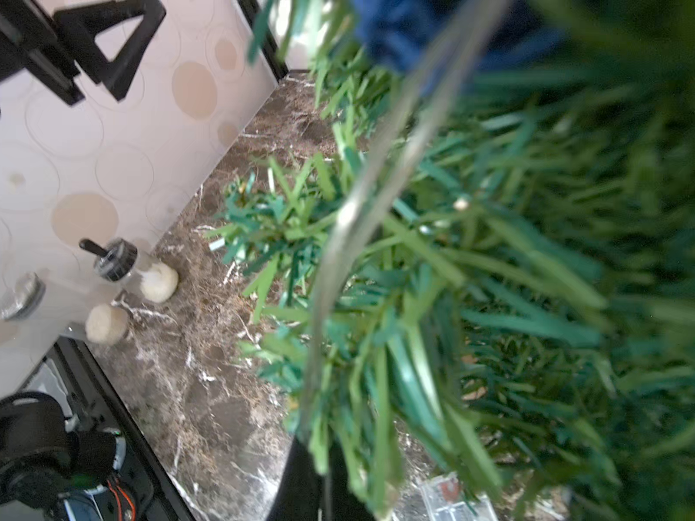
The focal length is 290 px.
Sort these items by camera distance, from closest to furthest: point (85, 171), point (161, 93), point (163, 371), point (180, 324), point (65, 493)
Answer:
point (65, 493) < point (163, 371) < point (180, 324) < point (85, 171) < point (161, 93)

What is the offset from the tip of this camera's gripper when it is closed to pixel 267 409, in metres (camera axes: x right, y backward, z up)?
(-0.091, -0.257, -0.121)

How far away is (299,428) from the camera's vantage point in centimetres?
7.2

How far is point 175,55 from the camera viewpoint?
0.555m

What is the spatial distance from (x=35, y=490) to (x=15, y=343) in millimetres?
367

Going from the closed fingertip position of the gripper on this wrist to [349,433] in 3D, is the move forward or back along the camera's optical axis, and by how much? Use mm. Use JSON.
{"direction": "back", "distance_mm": 25}

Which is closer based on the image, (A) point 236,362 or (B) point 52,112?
(A) point 236,362

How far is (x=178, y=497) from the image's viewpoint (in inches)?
13.22

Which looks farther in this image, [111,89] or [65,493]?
[65,493]

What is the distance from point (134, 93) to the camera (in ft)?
1.694

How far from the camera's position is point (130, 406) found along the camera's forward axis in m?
0.410

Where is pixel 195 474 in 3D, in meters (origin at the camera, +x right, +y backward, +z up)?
(-0.187, -0.341, -0.244)

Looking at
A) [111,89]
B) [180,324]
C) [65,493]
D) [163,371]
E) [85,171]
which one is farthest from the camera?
[85,171]

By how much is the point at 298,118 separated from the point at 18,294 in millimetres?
538

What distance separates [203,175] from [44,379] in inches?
19.34

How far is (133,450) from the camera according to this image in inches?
14.48

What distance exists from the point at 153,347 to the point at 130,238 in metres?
0.271

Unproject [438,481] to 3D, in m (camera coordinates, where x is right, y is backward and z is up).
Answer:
(0.081, -0.275, -0.187)

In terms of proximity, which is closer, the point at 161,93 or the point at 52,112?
the point at 52,112

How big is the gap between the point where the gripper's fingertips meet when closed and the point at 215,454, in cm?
34.0

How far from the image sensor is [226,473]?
0.331m

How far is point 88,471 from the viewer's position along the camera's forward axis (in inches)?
12.78

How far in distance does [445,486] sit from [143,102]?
2.394 ft

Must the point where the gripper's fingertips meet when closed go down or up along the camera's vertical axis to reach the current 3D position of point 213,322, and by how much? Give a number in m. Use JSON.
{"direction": "down", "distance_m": 0.040}

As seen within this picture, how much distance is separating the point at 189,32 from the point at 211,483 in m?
0.737

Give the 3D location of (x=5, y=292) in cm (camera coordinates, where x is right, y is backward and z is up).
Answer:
(-59.0, -44.6, -5.2)

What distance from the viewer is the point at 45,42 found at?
158 millimetres
